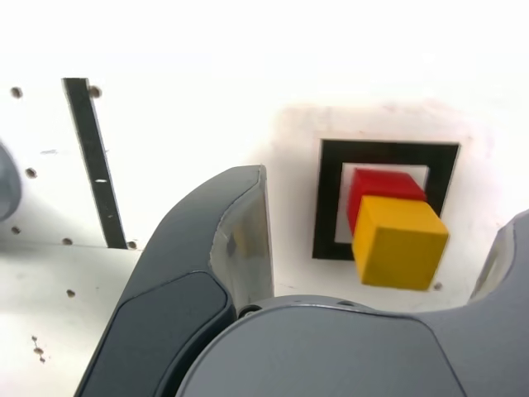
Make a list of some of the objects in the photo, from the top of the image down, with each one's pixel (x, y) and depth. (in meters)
- red cube: [401, 185], 0.217 m
- yellow cube: [397, 243], 0.177 m

